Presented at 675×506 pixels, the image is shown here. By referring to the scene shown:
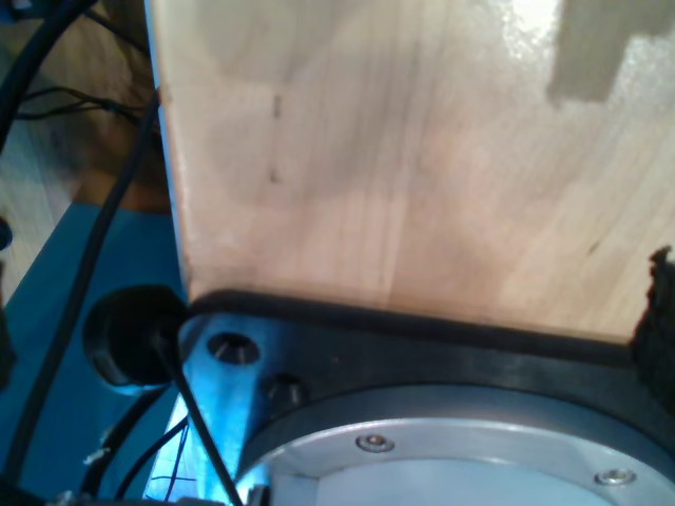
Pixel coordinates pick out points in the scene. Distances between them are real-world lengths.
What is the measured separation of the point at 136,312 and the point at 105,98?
0.961m

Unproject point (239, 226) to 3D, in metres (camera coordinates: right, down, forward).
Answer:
(-0.018, -0.006, 0.120)

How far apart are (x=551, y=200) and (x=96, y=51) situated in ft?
3.219

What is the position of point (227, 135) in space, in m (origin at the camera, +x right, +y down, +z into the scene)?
(-0.018, -0.020, 0.106)

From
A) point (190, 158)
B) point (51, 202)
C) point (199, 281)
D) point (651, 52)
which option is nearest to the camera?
point (651, 52)

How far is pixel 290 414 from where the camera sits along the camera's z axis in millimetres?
147

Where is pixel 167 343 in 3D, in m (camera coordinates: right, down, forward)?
(-0.038, 0.019, 0.146)

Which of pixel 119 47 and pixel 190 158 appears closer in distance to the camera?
pixel 190 158

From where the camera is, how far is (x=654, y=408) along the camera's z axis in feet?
0.444

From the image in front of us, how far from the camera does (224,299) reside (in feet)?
0.438

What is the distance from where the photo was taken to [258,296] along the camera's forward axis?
0.437 feet

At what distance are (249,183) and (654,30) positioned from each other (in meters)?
0.066

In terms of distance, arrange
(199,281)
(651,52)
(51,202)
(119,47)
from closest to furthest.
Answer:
(651,52) → (199,281) → (119,47) → (51,202)

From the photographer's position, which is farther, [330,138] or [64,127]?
[64,127]

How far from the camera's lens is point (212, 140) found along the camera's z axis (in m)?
0.108

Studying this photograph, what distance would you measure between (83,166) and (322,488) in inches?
42.54

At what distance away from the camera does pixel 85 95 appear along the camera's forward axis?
1011 millimetres

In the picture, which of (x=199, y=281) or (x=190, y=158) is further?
(x=199, y=281)

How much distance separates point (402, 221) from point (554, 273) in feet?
0.099

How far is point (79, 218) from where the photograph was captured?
1.101 m

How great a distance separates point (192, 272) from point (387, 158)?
0.050m

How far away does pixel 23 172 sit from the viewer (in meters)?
1.143

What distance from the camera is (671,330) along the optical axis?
12.3 centimetres
